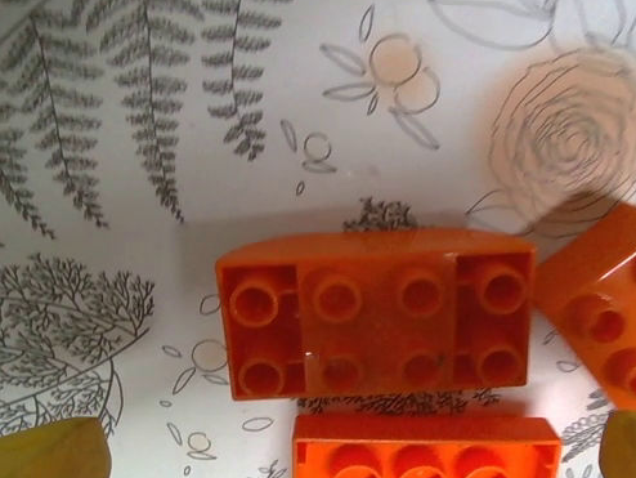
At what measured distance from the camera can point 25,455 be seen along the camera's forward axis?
0.077 metres

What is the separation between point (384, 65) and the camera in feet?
0.350

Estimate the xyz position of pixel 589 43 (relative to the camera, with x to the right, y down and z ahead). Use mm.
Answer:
(58, -42, 104)

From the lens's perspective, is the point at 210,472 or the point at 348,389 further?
the point at 210,472

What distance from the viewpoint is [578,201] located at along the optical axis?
0.113 metres

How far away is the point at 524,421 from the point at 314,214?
0.074 m

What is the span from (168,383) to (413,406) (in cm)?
6.3

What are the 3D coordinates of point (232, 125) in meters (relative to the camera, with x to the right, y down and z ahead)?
(-0.019, -0.025, 0.111)

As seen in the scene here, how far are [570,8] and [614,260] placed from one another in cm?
5.3

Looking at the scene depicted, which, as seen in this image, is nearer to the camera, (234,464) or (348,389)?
(348,389)

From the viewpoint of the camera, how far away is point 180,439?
0.132m

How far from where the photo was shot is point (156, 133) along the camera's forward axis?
11.2cm

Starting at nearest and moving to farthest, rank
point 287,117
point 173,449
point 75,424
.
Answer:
point 75,424, point 287,117, point 173,449

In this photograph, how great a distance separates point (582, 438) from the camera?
0.129 meters

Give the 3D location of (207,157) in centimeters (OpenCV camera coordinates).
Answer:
(-2.4, -1.8, 11.3)

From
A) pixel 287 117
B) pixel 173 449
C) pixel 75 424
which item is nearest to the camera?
pixel 75 424

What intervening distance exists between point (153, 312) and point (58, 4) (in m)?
0.069

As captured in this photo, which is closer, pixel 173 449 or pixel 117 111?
pixel 117 111

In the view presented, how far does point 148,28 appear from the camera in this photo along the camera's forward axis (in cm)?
10.7

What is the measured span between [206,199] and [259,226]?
1.3cm

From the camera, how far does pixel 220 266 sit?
0.099m

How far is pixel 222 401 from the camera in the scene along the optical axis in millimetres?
129

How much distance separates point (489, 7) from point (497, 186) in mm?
38
